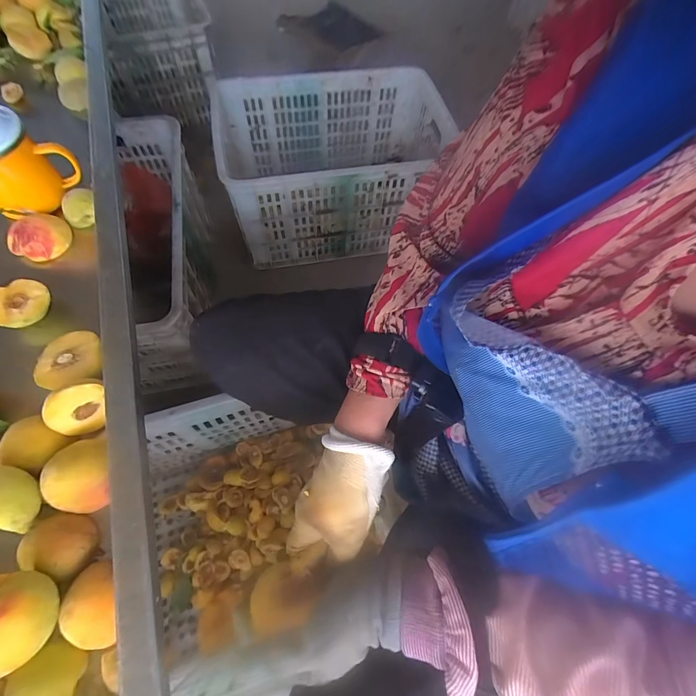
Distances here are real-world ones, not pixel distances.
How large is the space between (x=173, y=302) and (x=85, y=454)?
0.301 metres

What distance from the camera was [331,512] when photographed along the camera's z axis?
0.288m

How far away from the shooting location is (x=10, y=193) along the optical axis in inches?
17.76

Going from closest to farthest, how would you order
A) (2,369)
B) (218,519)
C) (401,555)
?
(401,555) → (2,369) → (218,519)

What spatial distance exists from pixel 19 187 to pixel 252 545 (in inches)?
24.75

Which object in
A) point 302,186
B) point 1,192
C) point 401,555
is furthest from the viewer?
point 302,186

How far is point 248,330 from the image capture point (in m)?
0.358

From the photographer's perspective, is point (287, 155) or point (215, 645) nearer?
point (215, 645)

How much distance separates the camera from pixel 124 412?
32.8 centimetres

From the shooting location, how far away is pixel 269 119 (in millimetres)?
951

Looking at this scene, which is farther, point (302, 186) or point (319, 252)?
point (319, 252)

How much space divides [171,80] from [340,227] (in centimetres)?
73.5

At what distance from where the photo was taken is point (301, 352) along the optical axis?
0.361m

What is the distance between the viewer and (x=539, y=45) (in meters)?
0.187

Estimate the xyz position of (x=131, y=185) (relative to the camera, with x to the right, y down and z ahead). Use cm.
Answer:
(-50.1, -37.6, 83.0)

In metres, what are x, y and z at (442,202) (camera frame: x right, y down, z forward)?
(0.075, -0.116, 0.286)

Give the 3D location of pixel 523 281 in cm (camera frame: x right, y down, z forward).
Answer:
(10.4, -3.9, 21.2)

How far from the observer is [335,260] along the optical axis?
3.220 ft

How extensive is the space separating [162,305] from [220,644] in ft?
2.016

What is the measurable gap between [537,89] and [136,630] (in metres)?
0.430

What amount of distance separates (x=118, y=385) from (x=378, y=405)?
24.7cm

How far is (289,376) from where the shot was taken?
0.365m

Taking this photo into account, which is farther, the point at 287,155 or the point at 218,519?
the point at 287,155
